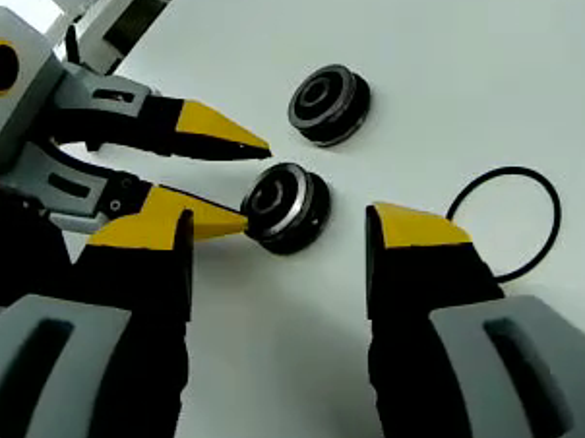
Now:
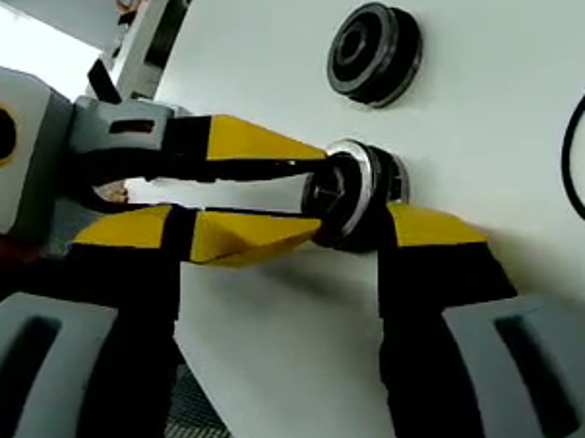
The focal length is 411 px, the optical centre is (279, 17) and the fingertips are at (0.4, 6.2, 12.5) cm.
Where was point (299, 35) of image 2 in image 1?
[261, 69]
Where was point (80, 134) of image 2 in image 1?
[65, 92]
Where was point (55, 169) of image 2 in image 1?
[35, 114]
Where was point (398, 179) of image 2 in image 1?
[327, 202]
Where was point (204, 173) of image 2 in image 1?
[163, 147]
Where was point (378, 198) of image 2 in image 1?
[305, 213]
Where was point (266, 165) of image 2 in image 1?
[221, 145]
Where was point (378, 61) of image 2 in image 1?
[332, 112]
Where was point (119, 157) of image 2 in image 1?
[93, 118]
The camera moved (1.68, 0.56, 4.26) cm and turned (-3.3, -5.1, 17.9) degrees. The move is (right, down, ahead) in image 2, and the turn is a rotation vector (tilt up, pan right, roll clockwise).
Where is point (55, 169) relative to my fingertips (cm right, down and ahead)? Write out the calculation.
In image 1: (35, 114)
Lens distortion: too large to triangulate
Depth by eye ~ 16.5 cm
Right of the camera ~ -10.6 cm
Down from the camera ~ 7.2 cm
From the fingertips = (right, down, depth) - fingertips = (-10.6, 7.2, 16.5) - (0.4, 6.2, 12.5) = (-11.0, 1.0, 4.0) cm
If I closed now, would that point be between the fingertips? no
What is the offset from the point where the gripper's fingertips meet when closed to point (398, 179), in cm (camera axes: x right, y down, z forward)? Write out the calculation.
In image 1: (327, 202)
Lens distortion: too large to triangulate
Depth by eye ~ 13.1 cm
Right of the camera ~ 4.1 cm
Down from the camera ~ 5.6 cm
From the fingertips = (right, down, depth) - fingertips = (4.1, 5.6, 13.1) - (0.4, 6.2, 12.5) = (3.7, -0.6, 0.6) cm
If I closed now, would that point be between the fingertips? maybe
